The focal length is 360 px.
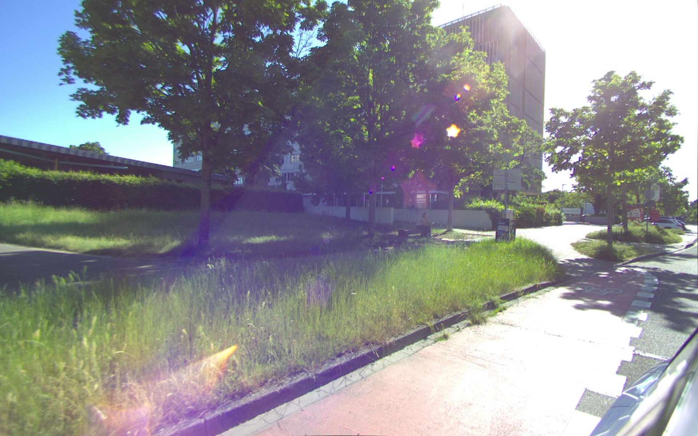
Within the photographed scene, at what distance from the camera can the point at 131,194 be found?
21794 millimetres

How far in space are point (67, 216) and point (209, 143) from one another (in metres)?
12.5

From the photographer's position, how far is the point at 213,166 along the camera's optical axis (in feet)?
38.9

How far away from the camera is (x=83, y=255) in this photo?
8.32m

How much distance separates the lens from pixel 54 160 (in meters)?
25.7

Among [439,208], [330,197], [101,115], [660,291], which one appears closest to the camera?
[660,291]

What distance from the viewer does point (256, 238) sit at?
12884mm

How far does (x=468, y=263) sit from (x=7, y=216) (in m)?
17.0

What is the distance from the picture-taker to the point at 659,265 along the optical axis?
10836 millimetres

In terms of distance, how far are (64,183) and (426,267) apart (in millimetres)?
21087

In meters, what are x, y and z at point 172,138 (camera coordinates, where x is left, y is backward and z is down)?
(4.84, -10.13, -2.03)

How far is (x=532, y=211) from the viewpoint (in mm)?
32010

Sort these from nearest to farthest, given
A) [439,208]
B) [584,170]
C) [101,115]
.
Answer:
[101,115] < [584,170] < [439,208]

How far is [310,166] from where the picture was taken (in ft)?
79.9

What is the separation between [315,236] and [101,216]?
1229cm

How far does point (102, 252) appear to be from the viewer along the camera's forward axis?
30.0ft

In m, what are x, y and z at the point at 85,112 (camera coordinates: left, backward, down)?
(6.57, -9.16, -2.47)

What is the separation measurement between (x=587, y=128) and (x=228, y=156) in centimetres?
1448

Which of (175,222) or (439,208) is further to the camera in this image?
(439,208)

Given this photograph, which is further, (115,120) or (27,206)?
(27,206)

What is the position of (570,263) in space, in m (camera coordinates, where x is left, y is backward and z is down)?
(-6.81, -10.84, 1.44)

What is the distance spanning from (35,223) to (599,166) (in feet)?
72.0

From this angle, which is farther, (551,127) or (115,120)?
(551,127)
